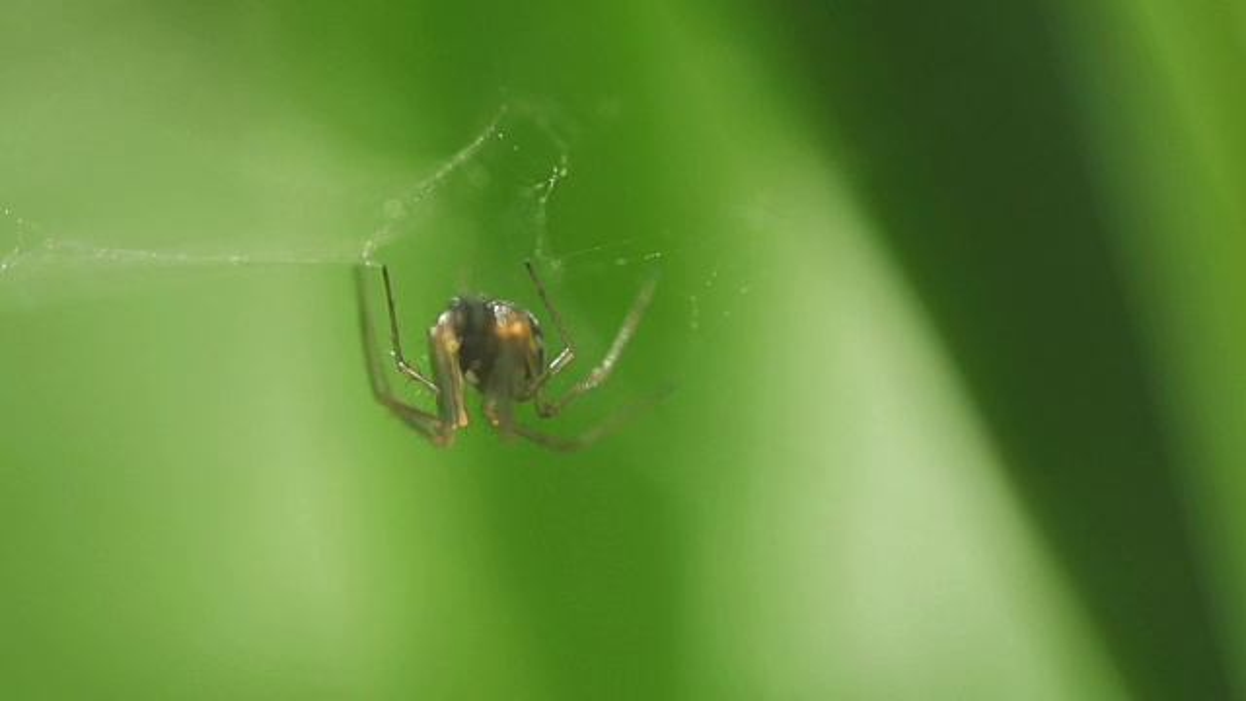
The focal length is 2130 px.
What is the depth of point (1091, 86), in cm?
9.1
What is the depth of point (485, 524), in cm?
9.0
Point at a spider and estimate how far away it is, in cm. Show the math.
Pixel: (493, 367)
Edge pixels: (368, 355), (668, 386)
Span in pixels = √((668 − 368)² + (386 − 355)²) = 302 px
Actual span ≈ 1.2 cm
Distance from the camera = focal length × actual span ÷ span in pixels = 2130 × 1.2 ÷ 302 = 8.5 cm
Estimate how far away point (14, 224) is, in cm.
8.4
